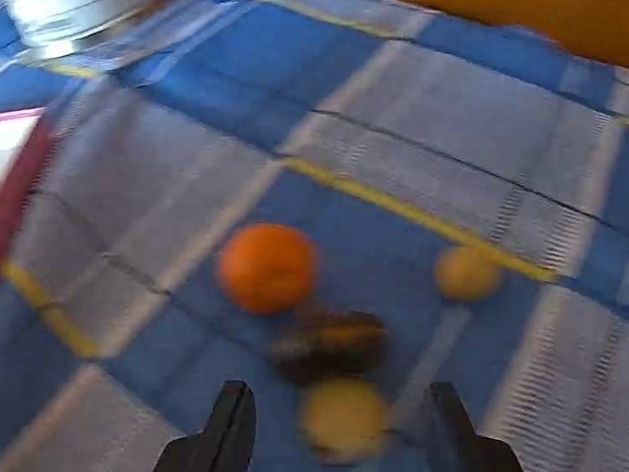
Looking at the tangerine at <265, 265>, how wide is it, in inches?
It measures about 1.8 in.
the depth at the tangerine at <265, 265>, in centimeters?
22.6 cm or so.
